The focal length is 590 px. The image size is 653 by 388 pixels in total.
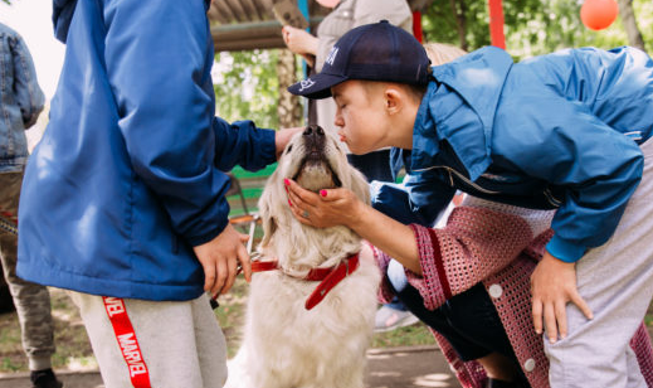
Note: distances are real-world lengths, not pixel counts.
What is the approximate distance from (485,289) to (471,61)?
963 millimetres

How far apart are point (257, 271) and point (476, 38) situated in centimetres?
1724

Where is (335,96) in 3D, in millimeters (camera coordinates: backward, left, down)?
(-2196, -33, -365)

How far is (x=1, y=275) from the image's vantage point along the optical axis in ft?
17.3

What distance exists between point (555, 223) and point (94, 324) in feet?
4.64

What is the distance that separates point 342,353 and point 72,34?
1572mm

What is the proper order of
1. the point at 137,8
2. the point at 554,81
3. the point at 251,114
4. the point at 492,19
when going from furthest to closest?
the point at 251,114, the point at 492,19, the point at 554,81, the point at 137,8

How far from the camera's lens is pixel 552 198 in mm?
2081

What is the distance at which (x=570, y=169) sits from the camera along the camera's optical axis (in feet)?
5.84

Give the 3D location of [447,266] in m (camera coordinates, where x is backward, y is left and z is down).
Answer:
(-2.32, -0.47, 0.28)

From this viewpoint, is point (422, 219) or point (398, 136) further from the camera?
point (422, 219)

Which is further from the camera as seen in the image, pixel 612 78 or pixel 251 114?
pixel 251 114

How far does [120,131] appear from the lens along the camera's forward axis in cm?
148

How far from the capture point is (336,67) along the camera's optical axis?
2.07 m

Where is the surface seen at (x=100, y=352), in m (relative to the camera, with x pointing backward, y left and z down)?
(-1.59, 0.61, 0.42)

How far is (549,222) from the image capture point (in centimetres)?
257

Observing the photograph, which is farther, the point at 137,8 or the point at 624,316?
the point at 624,316

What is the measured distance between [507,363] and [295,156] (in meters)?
1.44

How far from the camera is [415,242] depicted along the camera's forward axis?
236 centimetres

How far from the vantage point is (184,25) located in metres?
1.46

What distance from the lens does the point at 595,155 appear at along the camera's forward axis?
1.73 m

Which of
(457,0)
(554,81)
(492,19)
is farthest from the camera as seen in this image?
(457,0)

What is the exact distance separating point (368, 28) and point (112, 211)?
3.77 feet
